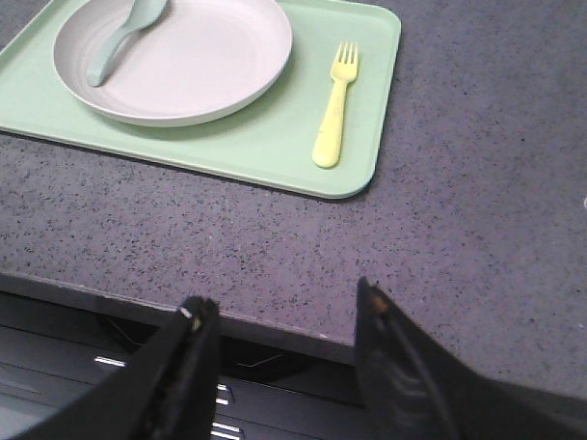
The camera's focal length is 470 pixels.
In which direction and by how much should the end effector translate sideways to align with the fork?
=> Right: 60 millimeters.
Tell me how much farther the gripper must advance to line up with the fork.
=> Approx. 379 millimeters.
